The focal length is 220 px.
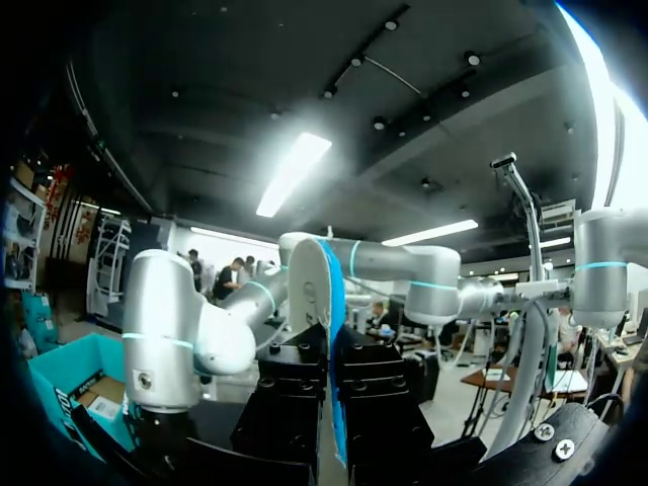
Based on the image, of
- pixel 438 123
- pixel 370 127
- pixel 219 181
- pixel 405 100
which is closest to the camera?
pixel 438 123

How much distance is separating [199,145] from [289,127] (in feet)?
5.476

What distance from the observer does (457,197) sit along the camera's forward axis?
3.549m

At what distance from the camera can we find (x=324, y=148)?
175.2 cm

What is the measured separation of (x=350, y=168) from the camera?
10.277 ft

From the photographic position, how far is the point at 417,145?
2.031 meters

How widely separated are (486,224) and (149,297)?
19.299ft

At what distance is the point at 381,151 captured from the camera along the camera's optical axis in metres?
2.472

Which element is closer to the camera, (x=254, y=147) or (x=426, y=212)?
(x=254, y=147)

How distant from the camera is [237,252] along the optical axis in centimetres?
565.9

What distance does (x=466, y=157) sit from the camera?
7.968ft

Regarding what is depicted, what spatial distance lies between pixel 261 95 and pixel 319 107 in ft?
2.342

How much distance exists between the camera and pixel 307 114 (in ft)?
7.336

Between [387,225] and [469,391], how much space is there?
4061mm

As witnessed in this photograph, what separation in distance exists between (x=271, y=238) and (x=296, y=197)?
6.666 feet

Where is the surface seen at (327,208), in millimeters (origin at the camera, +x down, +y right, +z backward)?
(-900, -54, -4582)

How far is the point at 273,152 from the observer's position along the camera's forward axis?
2.962 meters

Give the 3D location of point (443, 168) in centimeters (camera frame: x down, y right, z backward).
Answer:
(-126.7, 177.9, -283.6)

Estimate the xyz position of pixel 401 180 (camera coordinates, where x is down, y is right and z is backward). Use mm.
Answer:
(-1185, 1227, -3408)

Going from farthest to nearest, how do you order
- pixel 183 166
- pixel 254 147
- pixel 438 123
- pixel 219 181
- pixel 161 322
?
pixel 219 181 > pixel 183 166 > pixel 254 147 > pixel 438 123 > pixel 161 322

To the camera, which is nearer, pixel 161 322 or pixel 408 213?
pixel 161 322

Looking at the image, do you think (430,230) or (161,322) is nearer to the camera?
(161,322)

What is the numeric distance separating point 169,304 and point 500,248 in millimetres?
6752
